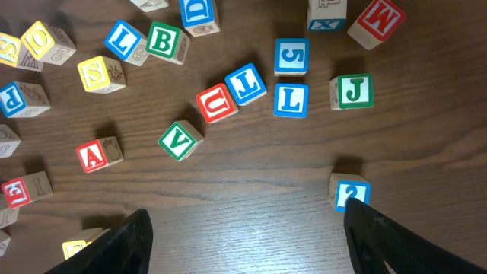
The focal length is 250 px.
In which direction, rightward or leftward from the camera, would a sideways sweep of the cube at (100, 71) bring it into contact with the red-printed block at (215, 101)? Rightward.
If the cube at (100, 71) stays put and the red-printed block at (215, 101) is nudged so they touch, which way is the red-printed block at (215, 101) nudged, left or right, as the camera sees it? Left.
